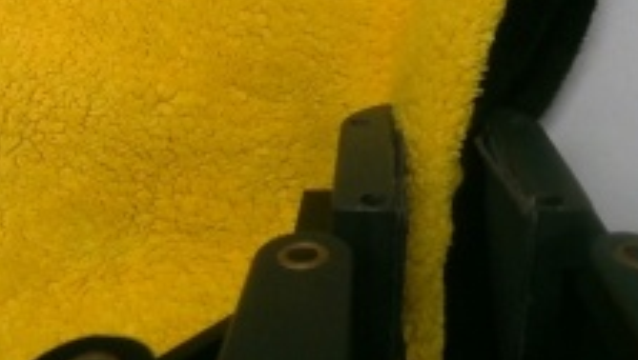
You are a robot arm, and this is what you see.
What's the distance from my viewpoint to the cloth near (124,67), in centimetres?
11.9 cm
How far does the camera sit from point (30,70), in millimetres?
121 mm
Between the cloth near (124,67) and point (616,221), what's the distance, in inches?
3.7 in
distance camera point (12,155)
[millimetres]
118 mm
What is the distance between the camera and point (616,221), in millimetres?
106 mm
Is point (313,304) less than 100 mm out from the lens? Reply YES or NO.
YES
